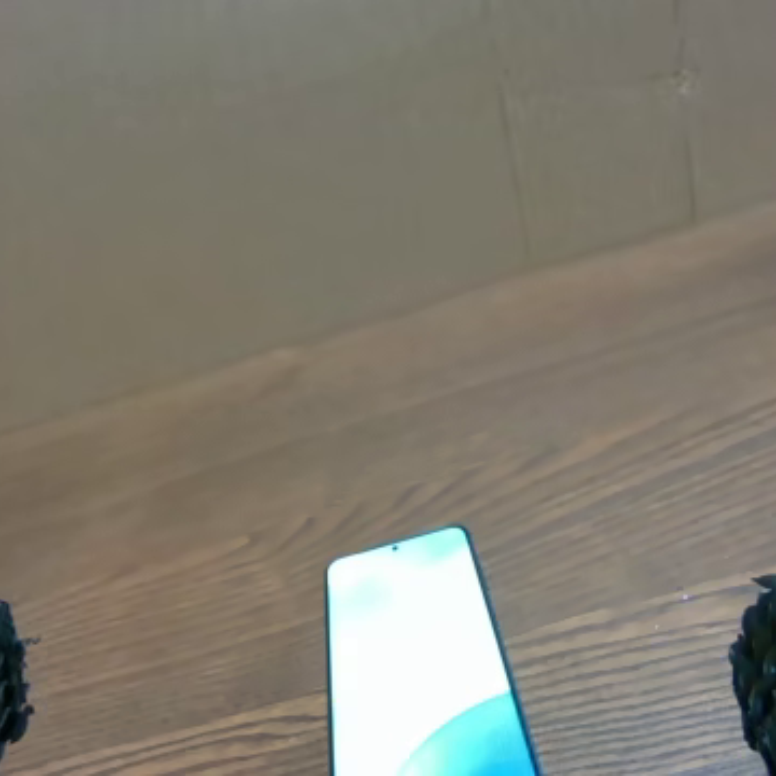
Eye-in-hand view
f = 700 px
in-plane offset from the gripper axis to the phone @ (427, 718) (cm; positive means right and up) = [2.7, -16.1]
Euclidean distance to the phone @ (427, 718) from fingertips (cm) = 20.0
